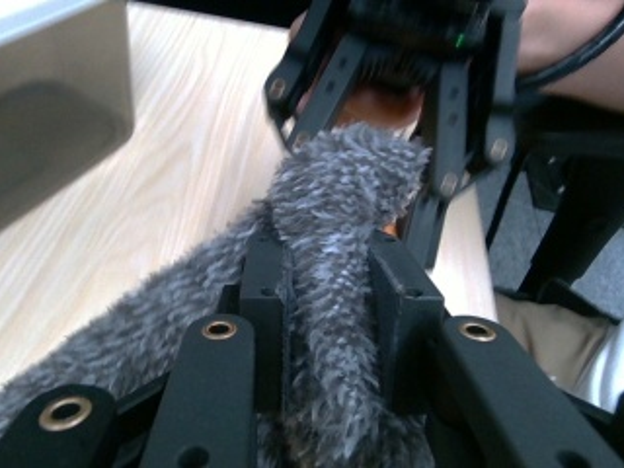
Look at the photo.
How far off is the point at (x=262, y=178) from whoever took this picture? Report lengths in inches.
Depth: 12.8 in.

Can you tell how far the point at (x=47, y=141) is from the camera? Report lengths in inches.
I'd estimate 10.6 in.

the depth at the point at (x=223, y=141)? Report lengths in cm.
Roughly 34.4 cm from the viewpoint.

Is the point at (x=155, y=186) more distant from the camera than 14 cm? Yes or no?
Yes

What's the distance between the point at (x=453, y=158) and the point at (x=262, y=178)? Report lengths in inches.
The distance is about 7.9 in.

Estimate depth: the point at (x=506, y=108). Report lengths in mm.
Close to 152 mm.

